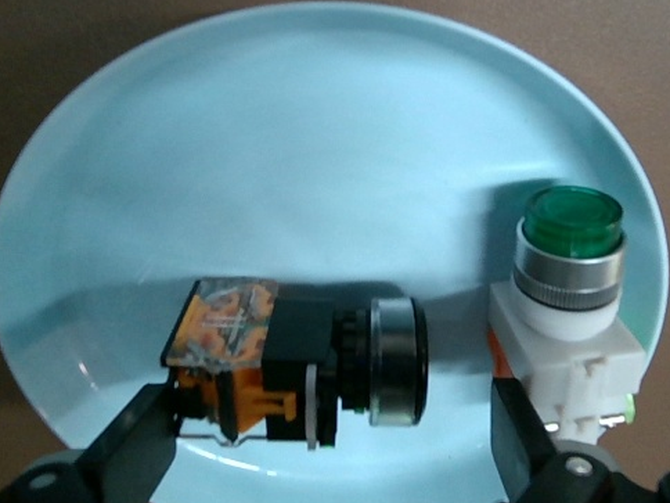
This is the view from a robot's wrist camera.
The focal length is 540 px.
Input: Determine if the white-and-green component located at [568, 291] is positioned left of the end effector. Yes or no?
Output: no
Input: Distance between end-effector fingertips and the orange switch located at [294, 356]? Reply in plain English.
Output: The Euclidean distance from the gripper fingertips to the orange switch located at [294, 356] is 3.8 cm.
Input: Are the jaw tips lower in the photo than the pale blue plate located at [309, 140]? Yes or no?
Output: Yes.
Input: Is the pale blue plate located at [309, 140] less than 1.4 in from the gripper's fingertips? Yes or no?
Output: no
